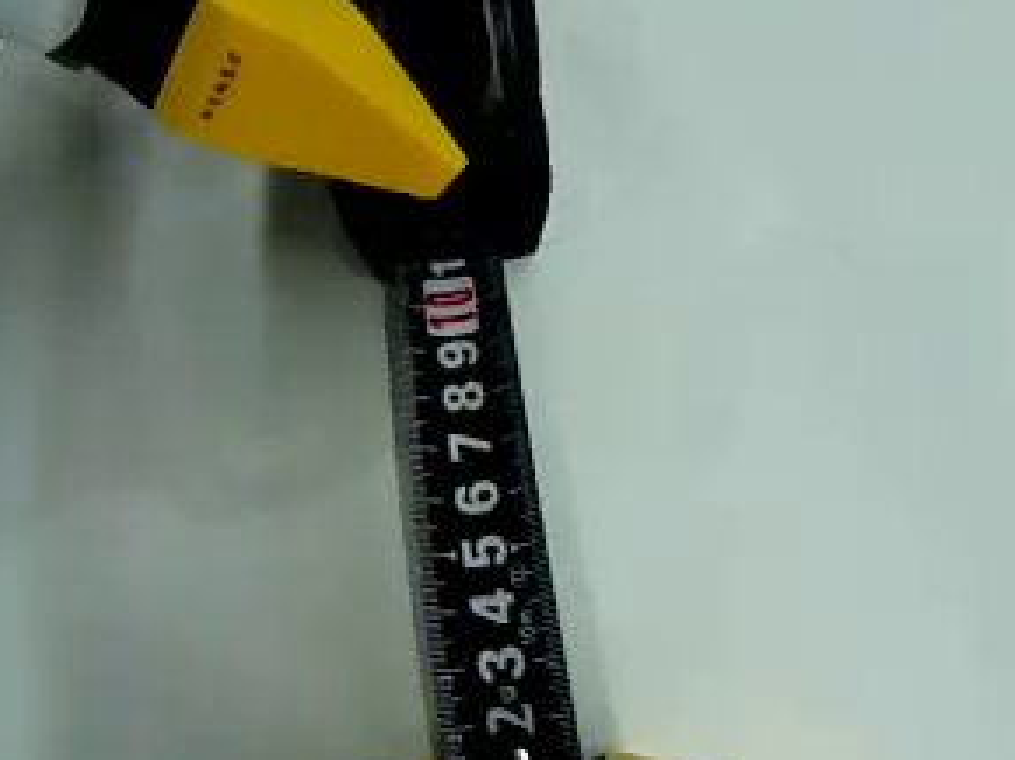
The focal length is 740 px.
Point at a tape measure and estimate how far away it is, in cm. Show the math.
Location: (488, 607)
Endpoints: (415, 561), (542, 540)
Apparent size = sqrt((542 - 415)**2 + (561 - 540)**2) = 129 px
Physical size ~ 2.2 cm
Depth = focal length * physical size / apparent size = 740 * 2.2 / 129 = 12.6 cm
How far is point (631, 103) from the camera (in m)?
0.177
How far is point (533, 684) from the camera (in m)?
0.116
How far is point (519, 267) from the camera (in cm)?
16.1
